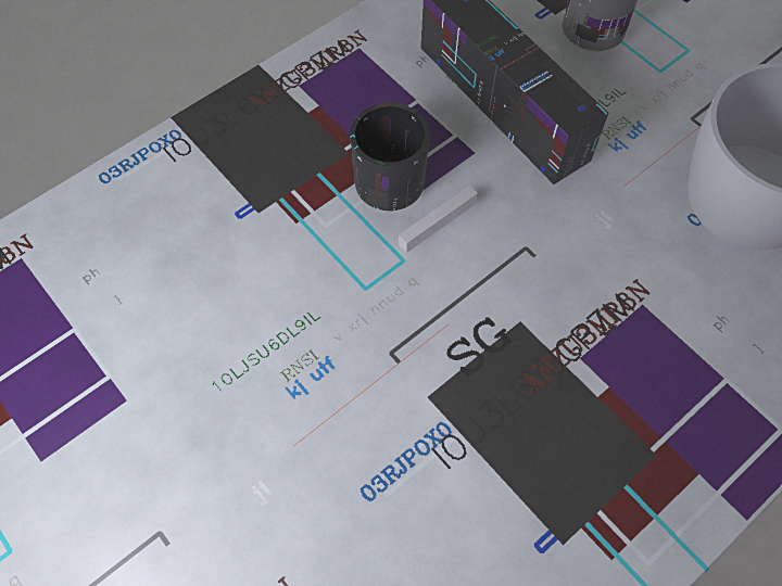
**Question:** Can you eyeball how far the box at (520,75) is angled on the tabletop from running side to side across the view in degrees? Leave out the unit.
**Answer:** 55

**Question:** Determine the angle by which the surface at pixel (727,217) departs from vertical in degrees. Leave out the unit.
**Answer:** 10

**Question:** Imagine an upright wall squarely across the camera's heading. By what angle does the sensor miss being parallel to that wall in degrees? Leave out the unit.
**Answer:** 62

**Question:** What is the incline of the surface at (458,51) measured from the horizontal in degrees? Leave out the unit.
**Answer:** 90

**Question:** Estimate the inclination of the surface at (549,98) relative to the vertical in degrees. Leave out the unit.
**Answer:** 90

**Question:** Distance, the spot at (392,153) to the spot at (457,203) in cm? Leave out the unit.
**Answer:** 8.7

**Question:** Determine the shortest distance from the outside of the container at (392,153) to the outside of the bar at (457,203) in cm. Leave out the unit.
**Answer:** 2.5

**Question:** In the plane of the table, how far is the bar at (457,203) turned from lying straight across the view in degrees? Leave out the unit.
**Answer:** 39

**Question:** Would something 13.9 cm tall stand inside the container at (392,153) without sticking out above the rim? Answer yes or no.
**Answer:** No

